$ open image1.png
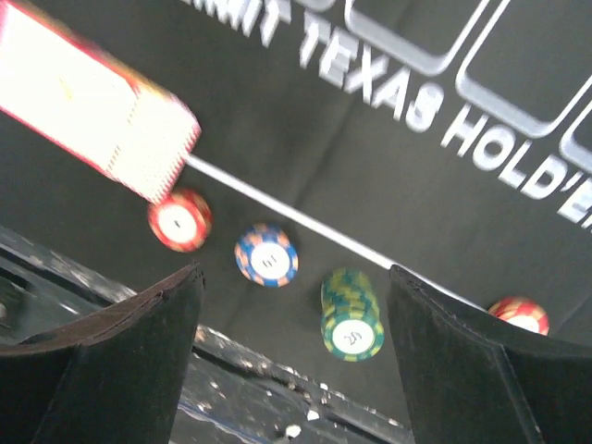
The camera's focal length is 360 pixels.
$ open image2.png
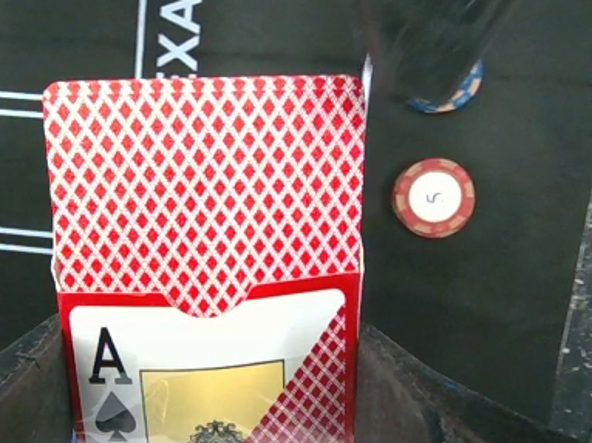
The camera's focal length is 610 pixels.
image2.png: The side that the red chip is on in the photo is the right.
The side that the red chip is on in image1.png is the left.
